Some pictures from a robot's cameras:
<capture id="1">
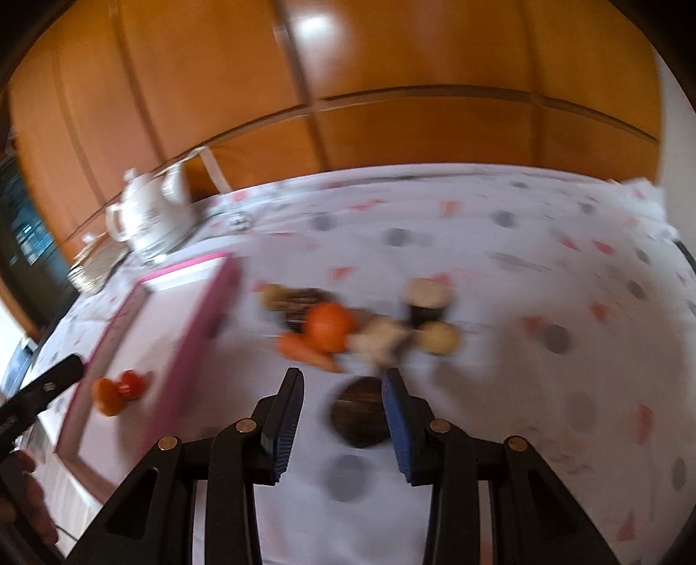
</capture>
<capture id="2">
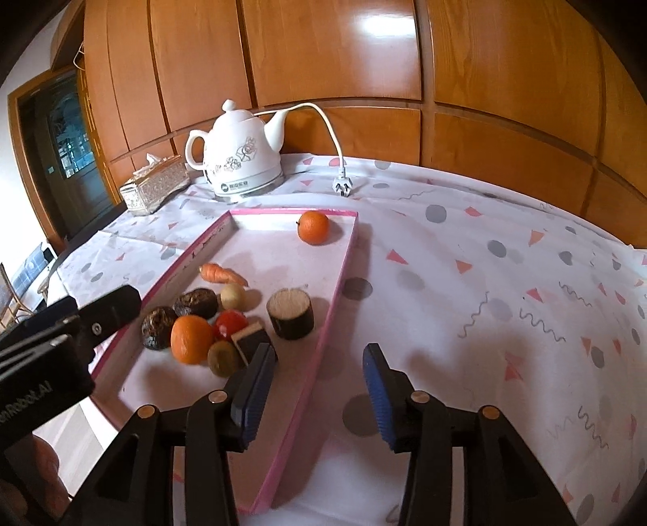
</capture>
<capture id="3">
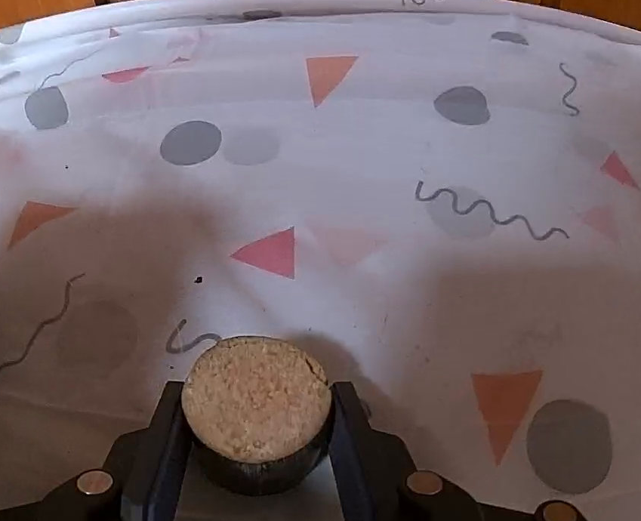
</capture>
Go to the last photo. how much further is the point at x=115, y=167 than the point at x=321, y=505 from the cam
about 9.6 centimetres
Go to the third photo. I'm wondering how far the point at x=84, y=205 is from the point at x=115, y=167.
about 2.8 centimetres
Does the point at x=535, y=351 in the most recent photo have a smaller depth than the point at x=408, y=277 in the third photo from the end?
yes
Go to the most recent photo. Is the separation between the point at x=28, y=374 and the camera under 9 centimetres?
no
